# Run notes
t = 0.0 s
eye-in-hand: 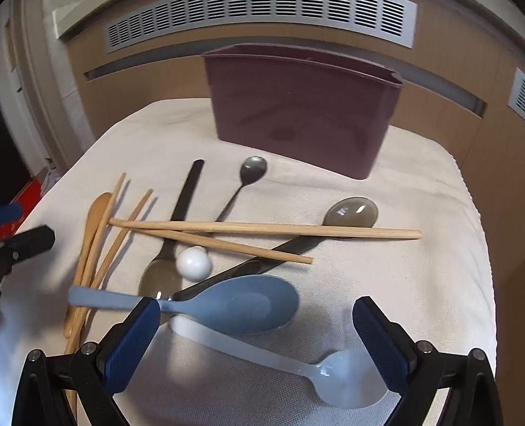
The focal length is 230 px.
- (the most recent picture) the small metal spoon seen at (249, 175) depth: 0.213 meters
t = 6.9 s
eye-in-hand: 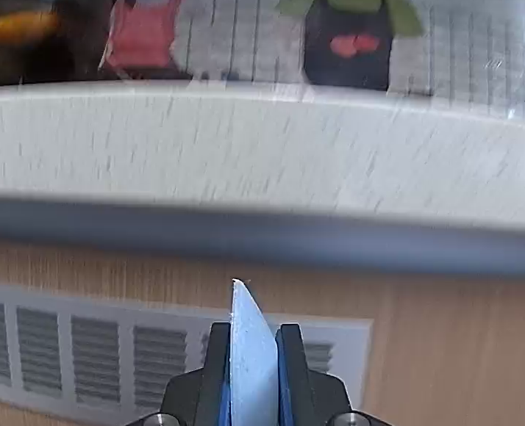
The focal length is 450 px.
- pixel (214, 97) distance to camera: 0.194 meters
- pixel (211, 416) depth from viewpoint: 0.079 meters
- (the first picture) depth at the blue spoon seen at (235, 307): 0.126 meters
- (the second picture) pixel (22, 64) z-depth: 0.444 meters
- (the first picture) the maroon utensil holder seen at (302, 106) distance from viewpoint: 0.186 meters
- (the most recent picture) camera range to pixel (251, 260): 0.223 meters
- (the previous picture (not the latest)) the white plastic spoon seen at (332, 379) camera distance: 0.104 meters
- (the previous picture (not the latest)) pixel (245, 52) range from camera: 0.224 meters
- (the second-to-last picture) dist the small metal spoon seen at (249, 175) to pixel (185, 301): 0.128 meters
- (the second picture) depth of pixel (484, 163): 0.188 meters
